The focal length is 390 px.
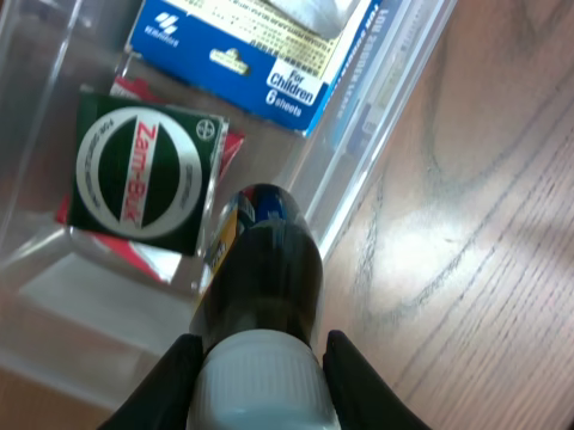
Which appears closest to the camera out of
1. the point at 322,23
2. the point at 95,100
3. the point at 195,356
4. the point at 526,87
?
the point at 195,356

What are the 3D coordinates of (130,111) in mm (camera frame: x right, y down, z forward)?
(-65, -43, 156)

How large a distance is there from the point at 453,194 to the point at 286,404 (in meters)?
0.21

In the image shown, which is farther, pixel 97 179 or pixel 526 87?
pixel 526 87

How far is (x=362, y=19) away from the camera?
197 mm

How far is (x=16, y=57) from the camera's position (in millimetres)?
205

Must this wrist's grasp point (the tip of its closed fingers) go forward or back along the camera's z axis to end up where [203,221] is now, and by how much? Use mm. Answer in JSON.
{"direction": "forward", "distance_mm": 73}

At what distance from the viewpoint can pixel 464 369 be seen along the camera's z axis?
277 millimetres

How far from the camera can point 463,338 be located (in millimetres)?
273

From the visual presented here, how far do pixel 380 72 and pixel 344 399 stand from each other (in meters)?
0.20

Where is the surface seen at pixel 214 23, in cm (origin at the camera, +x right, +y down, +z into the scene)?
(-3.5, -9.2, 18.3)

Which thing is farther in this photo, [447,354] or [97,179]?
[447,354]

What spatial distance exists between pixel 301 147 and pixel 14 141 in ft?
0.56

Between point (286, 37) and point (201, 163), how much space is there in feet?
0.26

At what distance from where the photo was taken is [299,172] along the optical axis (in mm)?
236

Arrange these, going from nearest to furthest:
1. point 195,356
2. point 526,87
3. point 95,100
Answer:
point 195,356 → point 95,100 → point 526,87

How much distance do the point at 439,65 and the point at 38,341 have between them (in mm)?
303

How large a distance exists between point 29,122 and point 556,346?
1.215 ft

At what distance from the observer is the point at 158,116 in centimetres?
15.6

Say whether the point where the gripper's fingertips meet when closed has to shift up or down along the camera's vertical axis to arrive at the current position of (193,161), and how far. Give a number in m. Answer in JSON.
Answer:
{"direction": "up", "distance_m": 0.056}

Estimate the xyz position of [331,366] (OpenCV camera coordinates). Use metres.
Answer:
(0.009, 0.031, 0.080)

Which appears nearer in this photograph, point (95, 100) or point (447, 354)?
point (95, 100)

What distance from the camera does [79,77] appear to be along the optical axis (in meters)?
0.21

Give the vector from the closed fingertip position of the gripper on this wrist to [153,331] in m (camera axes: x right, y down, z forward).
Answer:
(-0.077, 0.042, 0.151)

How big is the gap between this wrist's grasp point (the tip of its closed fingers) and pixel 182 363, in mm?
22

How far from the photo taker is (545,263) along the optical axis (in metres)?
0.27

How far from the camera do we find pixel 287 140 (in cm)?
23.1
